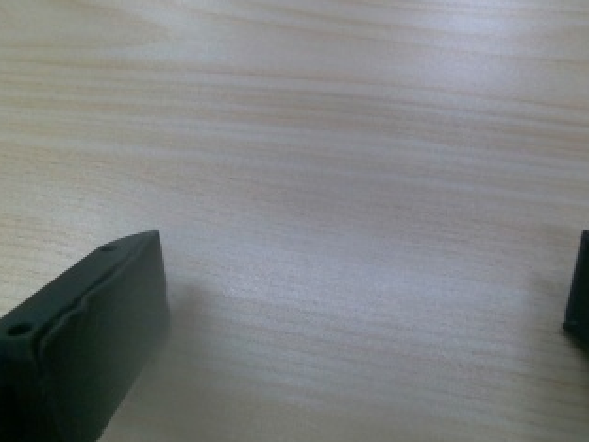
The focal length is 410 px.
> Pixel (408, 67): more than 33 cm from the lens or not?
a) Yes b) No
b
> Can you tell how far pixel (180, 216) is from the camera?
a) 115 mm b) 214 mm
a
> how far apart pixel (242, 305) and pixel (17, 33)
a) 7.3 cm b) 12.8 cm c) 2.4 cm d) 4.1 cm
b
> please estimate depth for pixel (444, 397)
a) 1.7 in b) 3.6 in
b
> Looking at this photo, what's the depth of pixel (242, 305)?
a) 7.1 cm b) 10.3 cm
b
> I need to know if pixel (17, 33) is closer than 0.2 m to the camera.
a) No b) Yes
b
